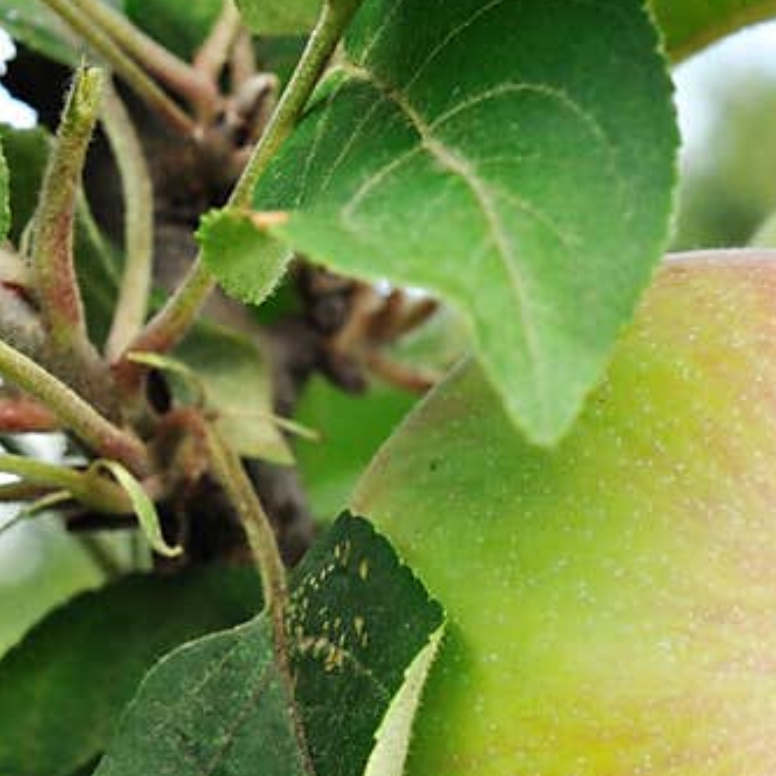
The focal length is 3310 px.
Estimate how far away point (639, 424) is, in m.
0.267
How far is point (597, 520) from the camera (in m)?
0.264
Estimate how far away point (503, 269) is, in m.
0.241
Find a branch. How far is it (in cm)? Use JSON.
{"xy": [66, 218], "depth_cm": 27.6}
